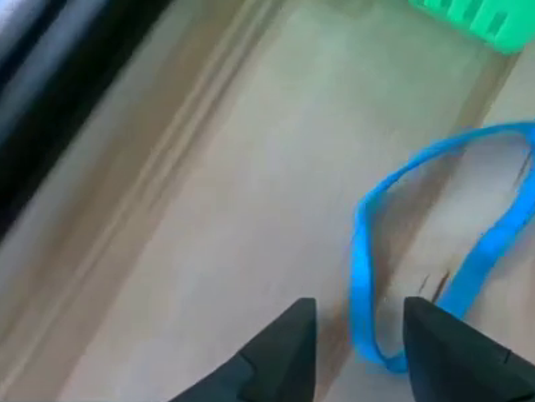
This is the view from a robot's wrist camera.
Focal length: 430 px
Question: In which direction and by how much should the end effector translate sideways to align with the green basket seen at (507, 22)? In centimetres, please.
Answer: 3.3 centimetres right.

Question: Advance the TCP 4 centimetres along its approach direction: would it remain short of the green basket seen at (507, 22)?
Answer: No.

